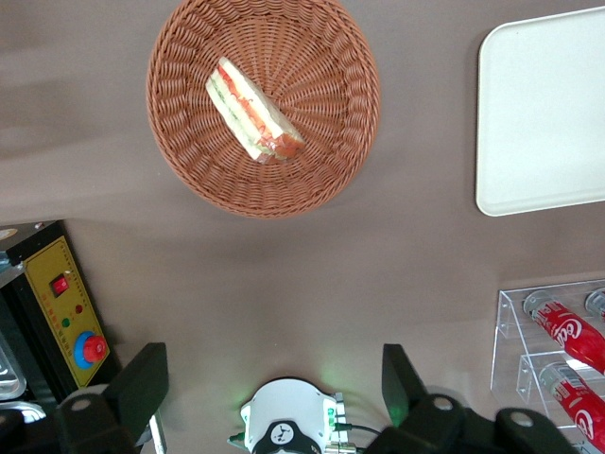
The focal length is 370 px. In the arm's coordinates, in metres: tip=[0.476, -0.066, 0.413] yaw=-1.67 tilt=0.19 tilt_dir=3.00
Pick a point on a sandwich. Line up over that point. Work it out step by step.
Sandwich: at (257, 123)
Going straight down, the gripper lands at: (296, 172)
Gap right in the picture ≈ -0.041 m
Gap up in the picture ≈ 0.076 m
Picture right, in the arm's axes = (cos(yaw), sin(yaw)) = (cos(-1.67), sin(-1.67)) = (-0.099, -0.995)
Picture up, in the arm's axes = (-sin(yaw), cos(yaw)) = (0.995, -0.099)
Move = gap right × picture right + gap up × picture up = -0.041 × (-0.099, -0.995) + 0.076 × (0.995, -0.099) = (0.080, 0.033) m
New position = tip + move = (0.476, -0.066) + (0.080, 0.033) = (0.556, -0.033) m
Distance to move = √(0.080² + 0.033²) = 0.087 m
Lined up already (within 0.02 m)? 0.087 ≥ 0.02, so no
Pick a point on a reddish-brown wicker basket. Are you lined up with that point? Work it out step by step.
Reddish-brown wicker basket: at (303, 49)
Going straight down, the gripper lands at: (296, 172)
Gap right in the picture ≈ 0.012 m
Gap up in the picture ≈ 0.161 m
Picture right, in the arm's axes = (cos(yaw), sin(yaw)) = (cos(-1.67), sin(-1.67)) = (-0.099, -0.995)
Picture up, in the arm's axes = (-sin(yaw), cos(yaw)) = (0.995, -0.099)
Move = gap right × picture right + gap up × picture up = 0.012 × (-0.099, -0.995) + 0.161 × (0.995, -0.099) = (0.159, -0.028) m
New position = tip + move = (0.476, -0.066) + (0.159, -0.028) = (0.635, -0.094) m
Distance to move = √(0.159² + (-0.028)²) = 0.161 m
Lined up (within 0.02 m)? 0.161 ≥ 0.02, so no
